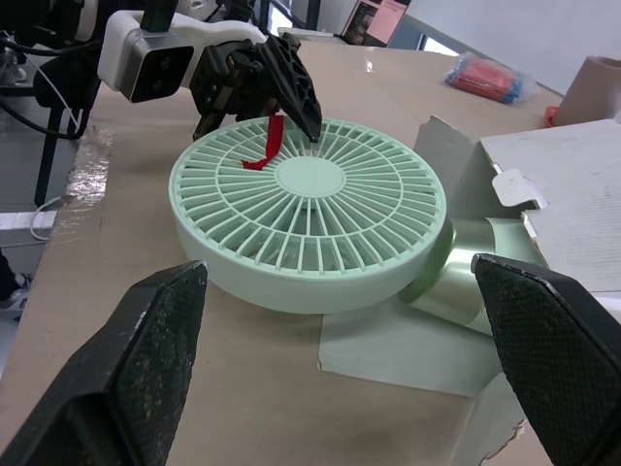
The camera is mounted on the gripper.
Question: What's the range from the camera to the point at 543,320?
A) 2.8 inches
B) 5.2 inches
Answer: A) 2.8 inches

Question: How far does the point at 543,320 sit from the point at 135,371?
A) 12.4 inches
B) 6.0 inches
C) 2.9 inches
D) 1.4 inches
Answer: C) 2.9 inches

Question: What's the 3D distance the point at 393,314 to the point at 400,350?
A) 0.6 inches
B) 1.0 inches
C) 0.4 inches
D) 0.2 inches
Answer: B) 1.0 inches

Question: How far is the point at 506,235 located from the point at 81,16?
A) 95.2 inches
B) 12.2 inches
C) 24.2 inches
D) 48.0 inches
Answer: B) 12.2 inches

Question: Work out how far the point at 506,235 is from the camera's viewpoint.
A) 13.1 inches
B) 7.8 inches
Answer: B) 7.8 inches

Question: How far back from the lens is the point at 368,111?
A) 10.4 inches
B) 19.3 inches
Answer: B) 19.3 inches

Question: does the camera sit more than 3.4 inches from the point at 135,371
A) Yes
B) No
Answer: B) No

